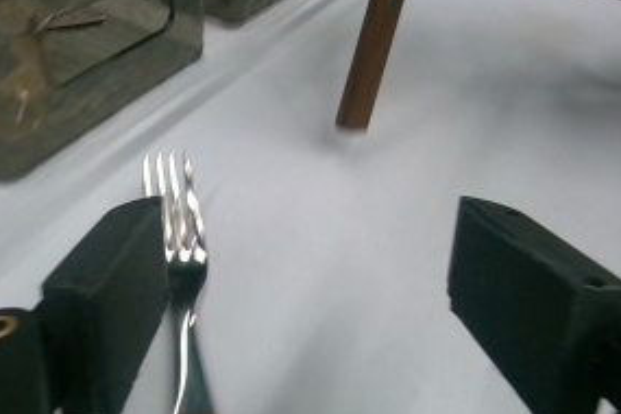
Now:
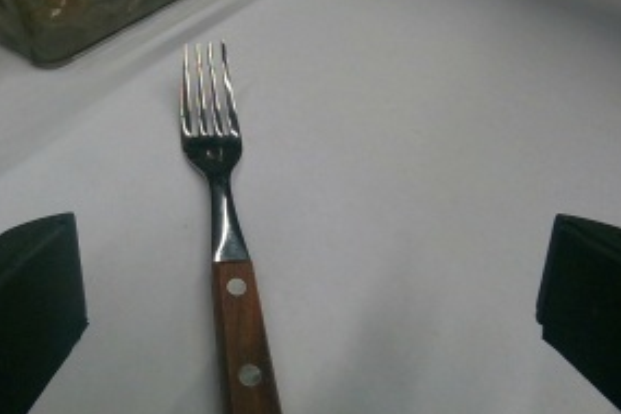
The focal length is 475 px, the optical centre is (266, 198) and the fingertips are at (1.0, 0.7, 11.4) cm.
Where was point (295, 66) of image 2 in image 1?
[263, 163]
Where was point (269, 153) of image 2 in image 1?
[234, 268]
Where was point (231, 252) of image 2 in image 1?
[192, 403]
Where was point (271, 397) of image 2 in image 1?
out of view
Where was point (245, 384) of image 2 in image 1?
out of view
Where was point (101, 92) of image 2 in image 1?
[62, 207]
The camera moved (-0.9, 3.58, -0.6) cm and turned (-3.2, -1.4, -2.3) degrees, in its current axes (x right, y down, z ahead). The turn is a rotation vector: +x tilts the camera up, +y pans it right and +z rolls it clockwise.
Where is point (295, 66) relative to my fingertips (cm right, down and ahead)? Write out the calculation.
In image 1: (263, 163)
Lens distortion: small
With the camera's turn undone = (263, 163) rotated by (3.2, 1.4, 2.3) degrees = (277, 136)
Disparity in y = 136 - 66 = 70 px
Pixels from centre = 136 - 198 = -62 px
Depth = (focal length × move down - pixels from centre × move ahead) / disparity = (475 × 3.58 - (-62) × (-0.6)) / 70 = (1700.5 - 37.2) / 70 = 1663.3 / 70 = 23.8 cm
Right of the camera = (x - centre x) × depth / focal length = (295 - 266) × 23.8 / 475 = 1.5 cm
Down from the camera = (y - centre y) × depth / focal length = (66 - 198) × 23.8 / 475 = -6.6 cm
From the fingertips = (right, down, depth) - fingertips = (1.5, -6.6, 23.8) - (1.0, 0.7, 11.4) = (0.5, -7.3, 12.4) cm
Between the fingers? no
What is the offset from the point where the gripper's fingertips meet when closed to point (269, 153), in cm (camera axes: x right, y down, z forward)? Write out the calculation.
In image 1: (234, 268)
Lens distortion: small
With the camera's turn undone = (234, 268) rotated by (3.2, 1.4, 2.3) degrees = (244, 240)
Disparity in y = 240 - 153 = 87 px
Pixels from centre = 240 - 198 = 42 px
Depth = (focal length × move down - pixels from centre × move ahead) / disparity = (475 × 3.58 - 42 × (-0.6)) / 87 = (1700.5 - (-25.2)) / 87 = 1725.7 / 87 = 19.8 cm
Right of the camera = (x - centre x) × depth / focal length = (269 - 266) × 19.8 / 475 = 0.1 cm
Down from the camera = (y - centre y) × depth / focal length = (153 - 198) × 19.8 / 475 = -1.9 cm
From the fingertips = (right, down, depth) - fingertips = (0.1, -1.9, 19.8) - (1.0, 0.7, 11.4) = (-0.9, -2.6, 8.4) cm
Between the fingers? no
